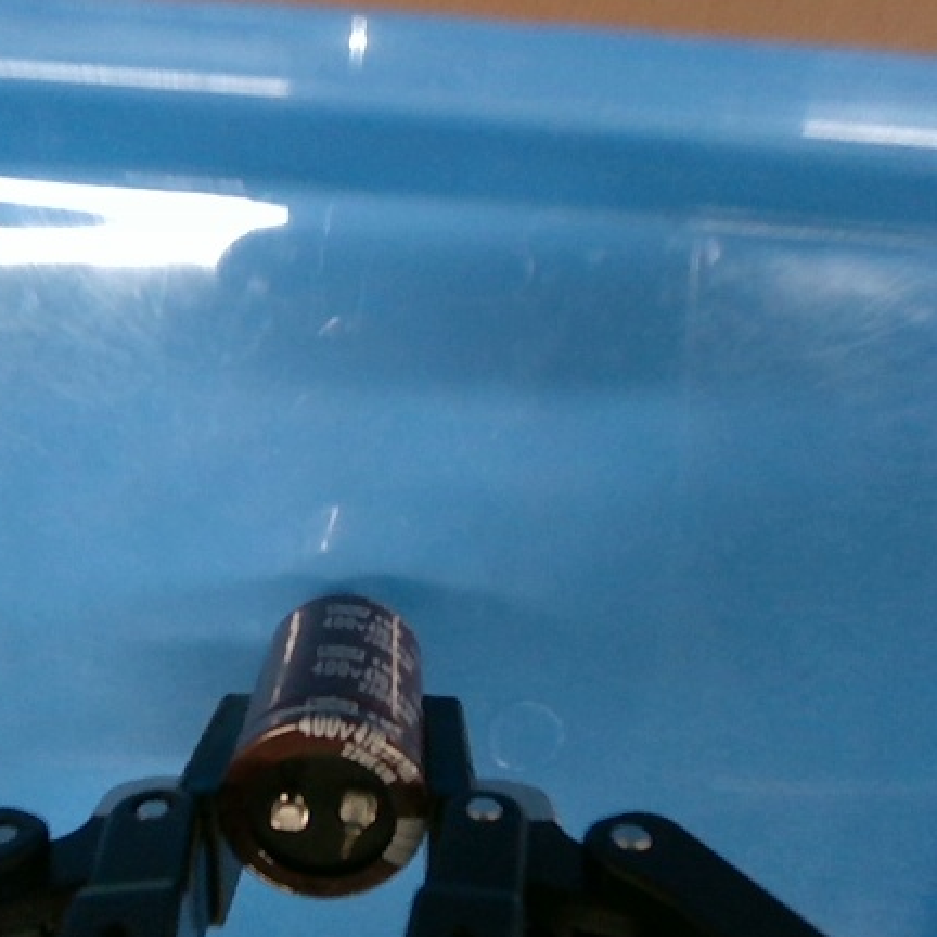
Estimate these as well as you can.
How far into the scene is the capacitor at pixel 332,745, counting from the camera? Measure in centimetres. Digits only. 12
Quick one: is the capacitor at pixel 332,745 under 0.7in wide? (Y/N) N
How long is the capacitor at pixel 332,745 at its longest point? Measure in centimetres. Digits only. 5
